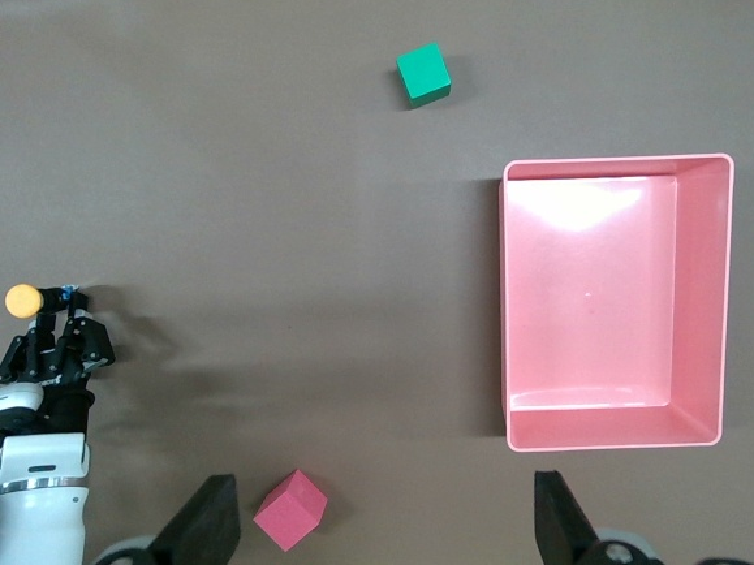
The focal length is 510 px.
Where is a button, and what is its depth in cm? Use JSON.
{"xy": [22, 298], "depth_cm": 57.0}
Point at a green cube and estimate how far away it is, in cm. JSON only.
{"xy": [423, 73], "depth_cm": 56.5}
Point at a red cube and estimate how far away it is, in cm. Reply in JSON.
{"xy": [289, 509], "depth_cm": 62.1}
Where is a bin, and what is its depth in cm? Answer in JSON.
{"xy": [612, 431], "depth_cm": 60.1}
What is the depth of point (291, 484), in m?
0.642
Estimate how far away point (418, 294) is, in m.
0.650
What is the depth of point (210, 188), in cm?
63.9
